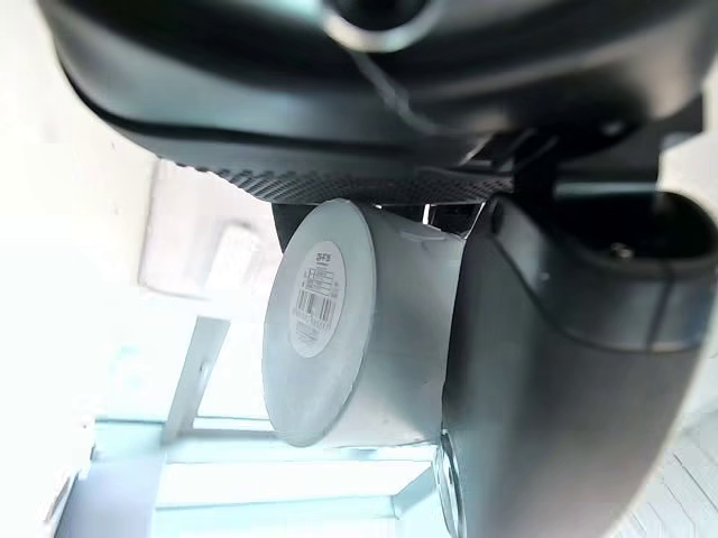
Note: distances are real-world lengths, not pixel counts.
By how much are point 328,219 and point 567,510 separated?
0.081 m

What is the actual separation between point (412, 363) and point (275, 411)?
0.046 meters

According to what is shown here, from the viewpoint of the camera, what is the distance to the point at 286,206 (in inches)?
4.32

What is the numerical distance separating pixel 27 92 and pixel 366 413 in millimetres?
282

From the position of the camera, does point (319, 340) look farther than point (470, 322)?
Yes

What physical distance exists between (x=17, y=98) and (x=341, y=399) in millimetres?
268

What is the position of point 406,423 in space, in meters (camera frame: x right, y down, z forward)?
(0.007, 0.031, 0.075)

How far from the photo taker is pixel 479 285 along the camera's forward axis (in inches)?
2.38

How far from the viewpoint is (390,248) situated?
7.8cm

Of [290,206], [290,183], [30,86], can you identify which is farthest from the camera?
[30,86]

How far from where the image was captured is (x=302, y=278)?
0.326 ft

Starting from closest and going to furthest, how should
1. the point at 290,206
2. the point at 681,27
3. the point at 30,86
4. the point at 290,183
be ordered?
the point at 681,27, the point at 290,183, the point at 290,206, the point at 30,86

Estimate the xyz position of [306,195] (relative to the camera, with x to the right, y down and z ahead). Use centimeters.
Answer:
(-1.9, -2.5, 9.1)

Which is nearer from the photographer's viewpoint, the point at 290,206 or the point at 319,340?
the point at 319,340

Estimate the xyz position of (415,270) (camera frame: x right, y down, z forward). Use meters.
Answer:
(0.010, -0.004, 0.079)

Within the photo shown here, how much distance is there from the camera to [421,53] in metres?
0.041

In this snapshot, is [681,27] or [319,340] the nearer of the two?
[681,27]

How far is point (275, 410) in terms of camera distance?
3.75 inches

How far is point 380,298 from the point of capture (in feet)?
0.236

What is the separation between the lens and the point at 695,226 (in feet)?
0.148

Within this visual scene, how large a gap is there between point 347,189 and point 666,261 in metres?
0.065

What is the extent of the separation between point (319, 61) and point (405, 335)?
0.052 metres

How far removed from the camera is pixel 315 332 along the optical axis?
8.7 cm
